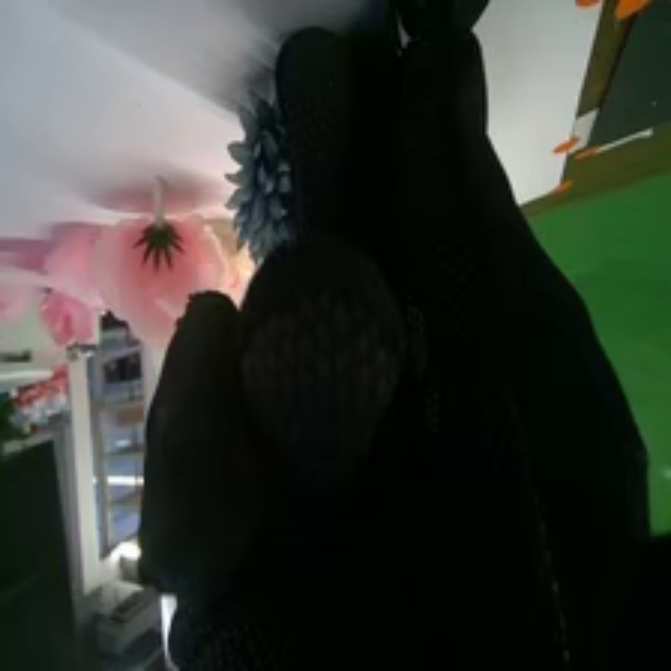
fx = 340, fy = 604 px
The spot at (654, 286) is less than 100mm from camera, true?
no
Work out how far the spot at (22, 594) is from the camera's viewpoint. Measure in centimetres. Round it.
69
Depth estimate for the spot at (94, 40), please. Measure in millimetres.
78
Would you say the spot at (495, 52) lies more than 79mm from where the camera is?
yes
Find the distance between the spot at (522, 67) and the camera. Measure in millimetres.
118
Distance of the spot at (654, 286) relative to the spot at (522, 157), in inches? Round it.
9
